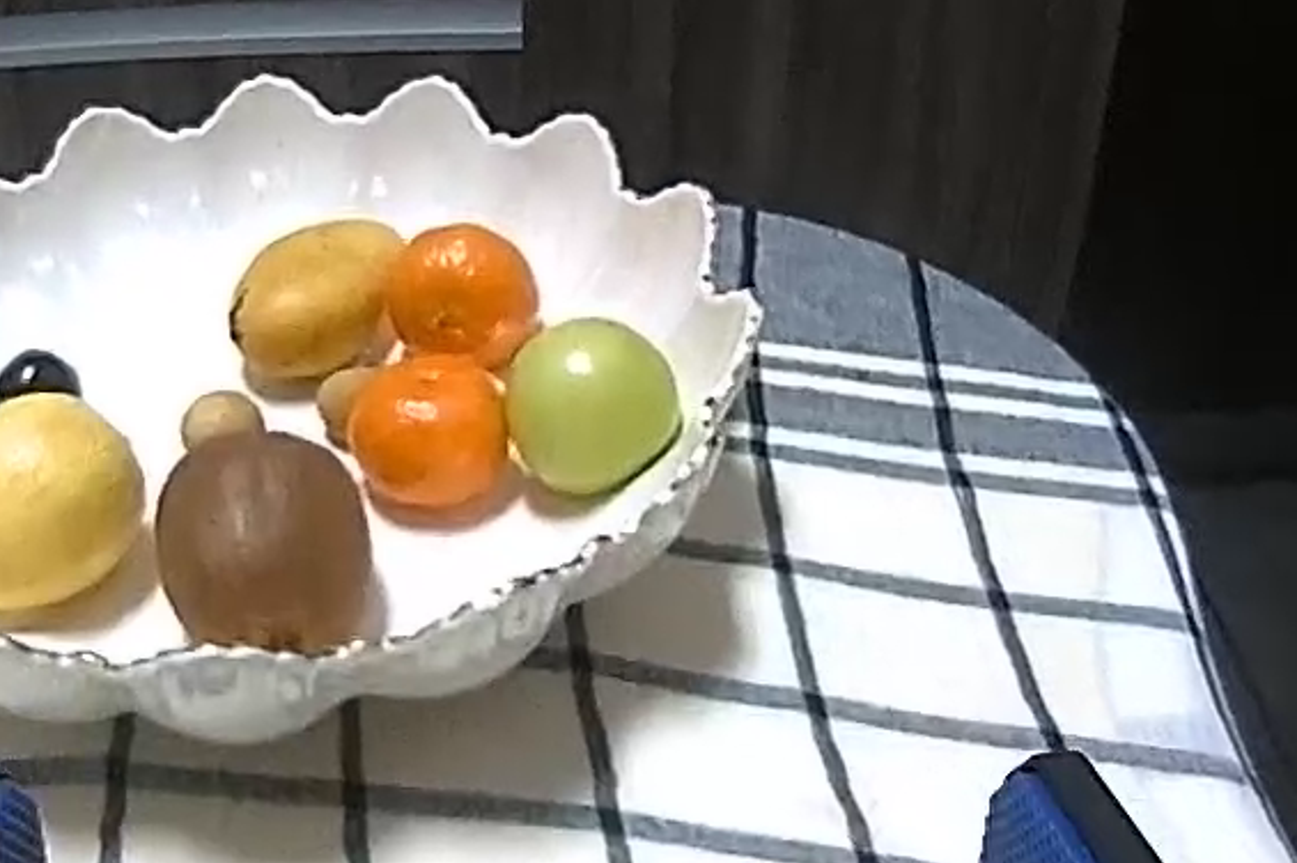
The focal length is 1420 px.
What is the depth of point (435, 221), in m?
0.493
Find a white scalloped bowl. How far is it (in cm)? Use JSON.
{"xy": [113, 262], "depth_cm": 48.3}
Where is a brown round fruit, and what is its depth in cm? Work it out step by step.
Position in the image: (265, 542)
Edges: (157, 541), (370, 541)
Apparent span = 370 - 157 = 213 px
Actual span ≈ 5.3 cm
Depth = focal length × actual span / apparent span = 1420 × 5.3 / 213 = 35.3 cm
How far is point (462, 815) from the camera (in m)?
0.329
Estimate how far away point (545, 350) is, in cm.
38.4
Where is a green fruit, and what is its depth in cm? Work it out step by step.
Position in the image: (597, 395)
Edges: (572, 322), (613, 489)
Apparent span = √((613 - 572)² + (489 - 322)²) = 172 px
Actual span ≈ 4.6 cm
Depth = focal length × actual span / apparent span = 1420 × 4.6 / 172 = 38.0 cm
